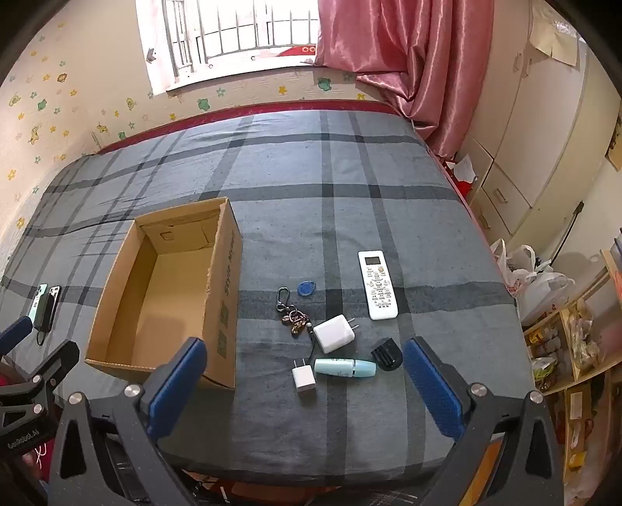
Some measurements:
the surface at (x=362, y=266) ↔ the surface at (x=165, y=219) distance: 390mm
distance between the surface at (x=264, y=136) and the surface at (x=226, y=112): 626mm
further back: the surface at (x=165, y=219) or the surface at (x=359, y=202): The surface at (x=359, y=202)
